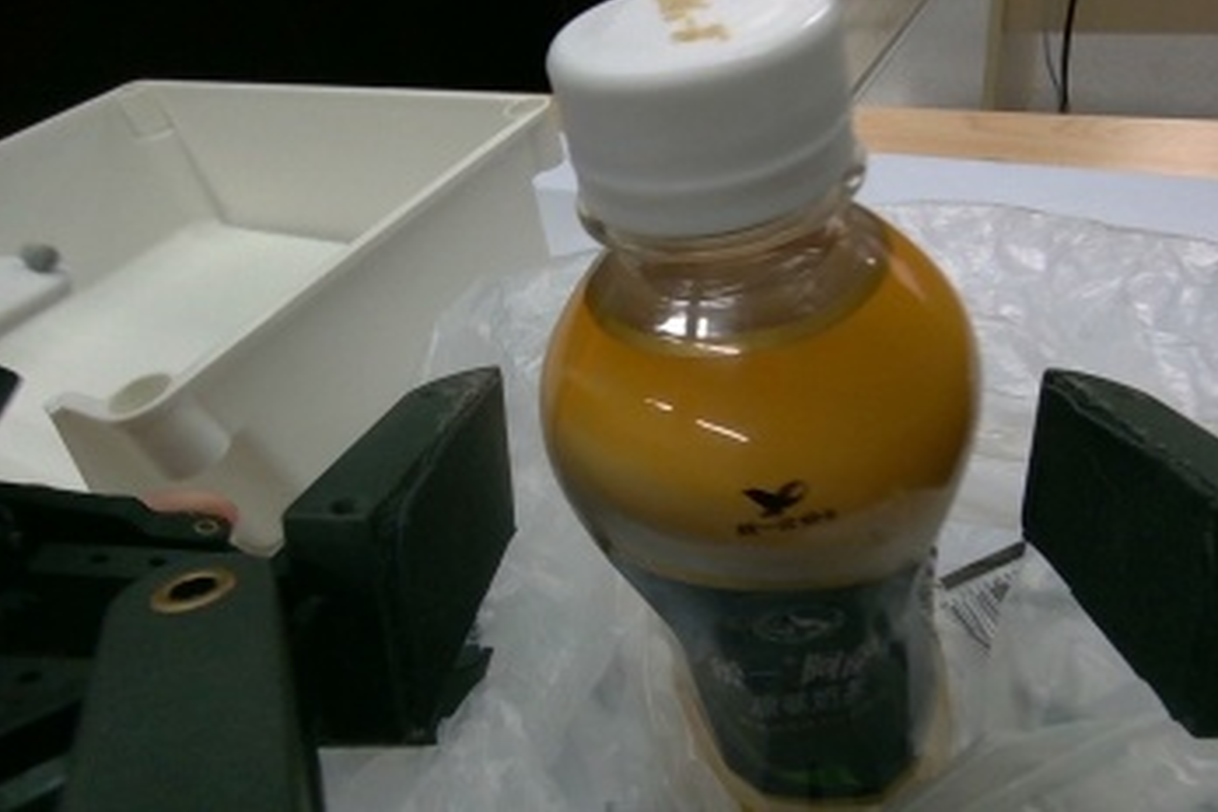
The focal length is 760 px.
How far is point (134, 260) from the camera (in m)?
0.431
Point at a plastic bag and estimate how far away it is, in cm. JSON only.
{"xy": [575, 677], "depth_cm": 19.6}
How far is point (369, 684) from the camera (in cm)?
7.0
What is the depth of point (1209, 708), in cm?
7.2
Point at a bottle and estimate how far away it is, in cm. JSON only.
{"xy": [761, 358], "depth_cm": 8.3}
